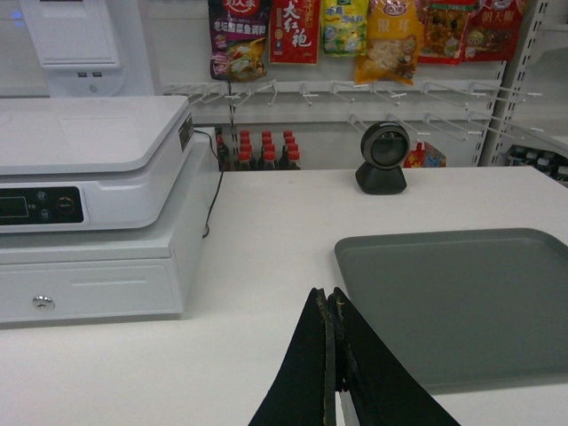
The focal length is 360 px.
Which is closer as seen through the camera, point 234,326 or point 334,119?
point 234,326

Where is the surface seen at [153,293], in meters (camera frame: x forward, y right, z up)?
(0.393, -0.154, -0.081)

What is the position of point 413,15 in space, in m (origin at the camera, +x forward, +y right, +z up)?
(1.018, 0.343, 0.586)

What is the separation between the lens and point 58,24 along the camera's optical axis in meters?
0.549

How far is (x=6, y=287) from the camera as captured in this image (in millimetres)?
373

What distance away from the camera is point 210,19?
1013 mm

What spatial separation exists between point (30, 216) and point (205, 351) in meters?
0.219

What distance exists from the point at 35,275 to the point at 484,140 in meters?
1.385

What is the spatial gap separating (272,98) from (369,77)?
313mm

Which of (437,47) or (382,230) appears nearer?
(382,230)

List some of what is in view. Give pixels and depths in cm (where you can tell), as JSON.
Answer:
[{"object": "white cash register", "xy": [89, 203], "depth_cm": 34.4}, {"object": "silver tray", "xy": [461, 303]}]

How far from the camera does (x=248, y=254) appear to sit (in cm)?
53.7

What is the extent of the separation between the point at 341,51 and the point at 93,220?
0.939 metres

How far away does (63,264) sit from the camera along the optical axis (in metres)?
0.366

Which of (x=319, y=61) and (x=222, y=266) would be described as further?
(x=319, y=61)

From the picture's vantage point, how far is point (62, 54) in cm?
56.9

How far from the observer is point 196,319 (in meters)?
0.424

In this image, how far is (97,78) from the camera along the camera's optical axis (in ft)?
1.988
